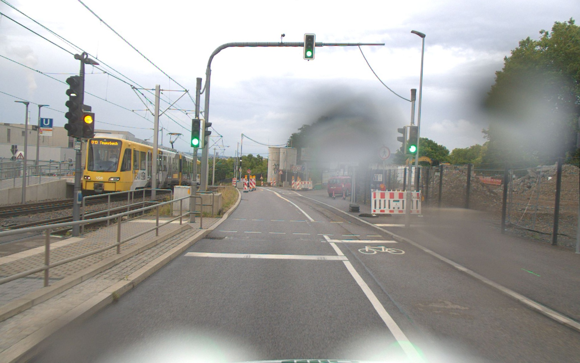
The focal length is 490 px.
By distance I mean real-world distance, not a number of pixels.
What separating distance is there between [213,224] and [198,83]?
171 inches

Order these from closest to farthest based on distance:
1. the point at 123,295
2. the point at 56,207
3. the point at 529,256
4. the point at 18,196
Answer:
the point at 123,295
the point at 529,256
the point at 56,207
the point at 18,196

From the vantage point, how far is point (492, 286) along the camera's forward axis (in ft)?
23.6

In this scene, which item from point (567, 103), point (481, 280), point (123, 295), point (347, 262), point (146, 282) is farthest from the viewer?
point (567, 103)

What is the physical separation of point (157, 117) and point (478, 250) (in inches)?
1085

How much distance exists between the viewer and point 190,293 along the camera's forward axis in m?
6.53

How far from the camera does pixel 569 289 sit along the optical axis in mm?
6735

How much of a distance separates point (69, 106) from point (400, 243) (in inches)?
338

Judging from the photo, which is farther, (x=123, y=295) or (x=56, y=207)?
(x=56, y=207)

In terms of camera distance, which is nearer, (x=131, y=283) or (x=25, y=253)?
(x=131, y=283)

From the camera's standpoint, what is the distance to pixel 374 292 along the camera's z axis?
674cm

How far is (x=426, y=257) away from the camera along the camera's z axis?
31.6ft

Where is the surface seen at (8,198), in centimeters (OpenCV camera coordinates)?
(-1326, 87, 2262)

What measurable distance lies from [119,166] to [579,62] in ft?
116

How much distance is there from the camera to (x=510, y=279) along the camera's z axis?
24.1ft

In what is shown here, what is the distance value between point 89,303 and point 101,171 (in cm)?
2474

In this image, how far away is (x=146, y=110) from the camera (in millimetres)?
33939

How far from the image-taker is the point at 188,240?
1075cm

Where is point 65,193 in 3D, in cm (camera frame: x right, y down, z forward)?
(-1348, 83, 2866)

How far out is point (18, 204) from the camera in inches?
923

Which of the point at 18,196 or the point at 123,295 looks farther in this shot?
the point at 18,196

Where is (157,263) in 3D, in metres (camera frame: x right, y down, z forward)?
(-2.24, 1.32, 7.99)

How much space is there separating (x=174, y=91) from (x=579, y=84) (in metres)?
61.5
